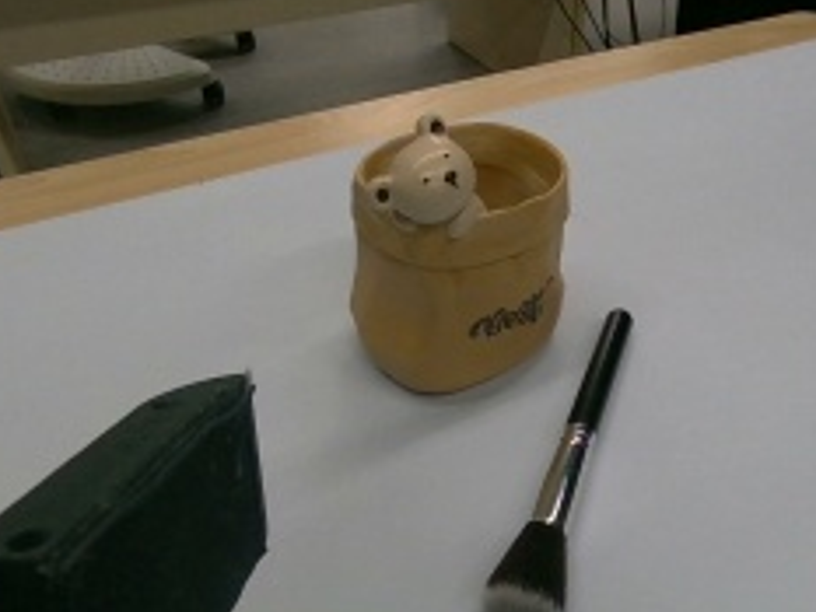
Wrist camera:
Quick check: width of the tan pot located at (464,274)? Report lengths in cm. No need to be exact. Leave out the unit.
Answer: 7
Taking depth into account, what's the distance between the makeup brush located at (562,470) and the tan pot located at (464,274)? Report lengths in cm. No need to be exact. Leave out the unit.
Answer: 7
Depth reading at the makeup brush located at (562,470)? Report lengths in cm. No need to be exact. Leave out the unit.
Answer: 26
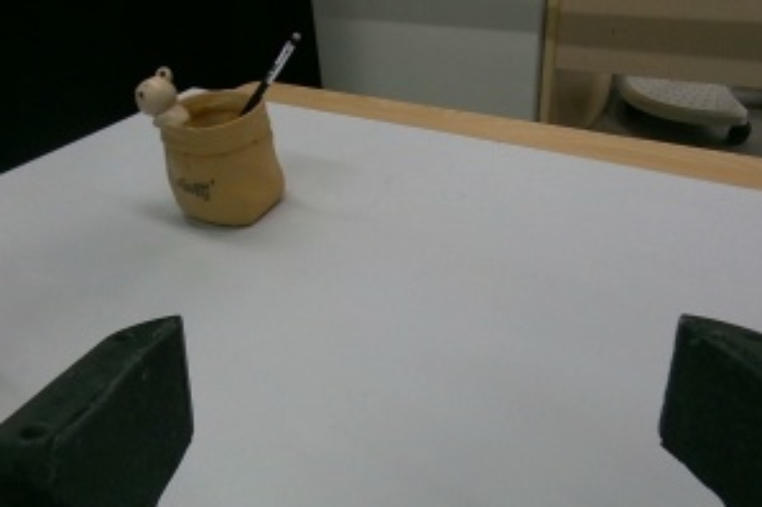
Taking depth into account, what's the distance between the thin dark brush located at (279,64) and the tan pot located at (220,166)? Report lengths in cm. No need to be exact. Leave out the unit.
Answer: 8
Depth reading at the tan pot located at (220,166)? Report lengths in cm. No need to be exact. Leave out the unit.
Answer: 37
